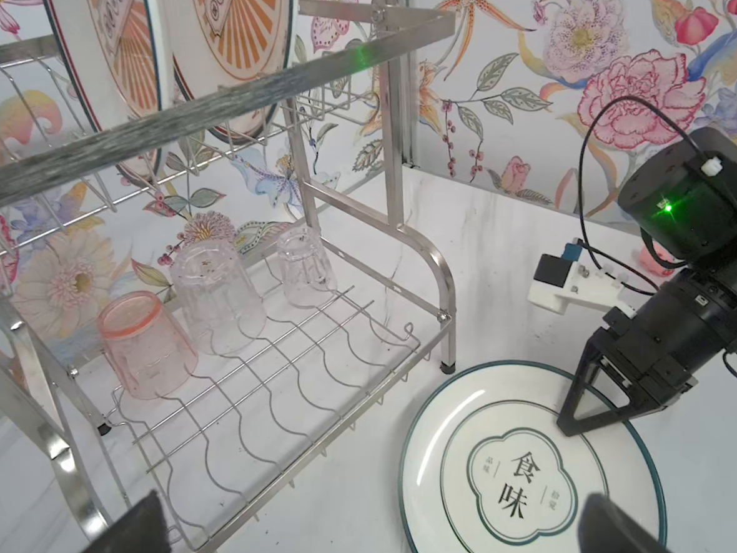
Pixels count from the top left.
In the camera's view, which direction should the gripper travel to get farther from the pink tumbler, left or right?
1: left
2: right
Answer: 2
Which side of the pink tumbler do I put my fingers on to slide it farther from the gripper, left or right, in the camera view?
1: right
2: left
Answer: 1
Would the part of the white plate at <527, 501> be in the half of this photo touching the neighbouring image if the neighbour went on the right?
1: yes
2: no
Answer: 1
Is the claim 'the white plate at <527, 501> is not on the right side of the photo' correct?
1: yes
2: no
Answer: 2
